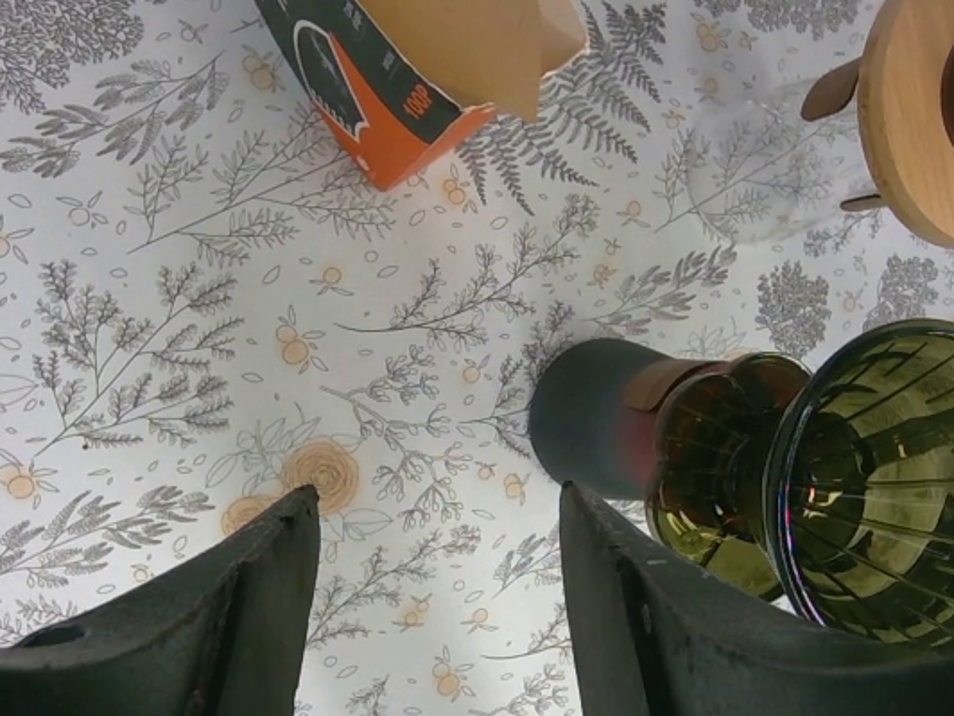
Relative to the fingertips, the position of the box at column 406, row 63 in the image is higher.
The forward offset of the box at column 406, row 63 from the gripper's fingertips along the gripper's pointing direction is 15 centimetres.
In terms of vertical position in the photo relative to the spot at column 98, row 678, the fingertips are further up.
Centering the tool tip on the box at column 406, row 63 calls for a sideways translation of 1 centimetre to the left.
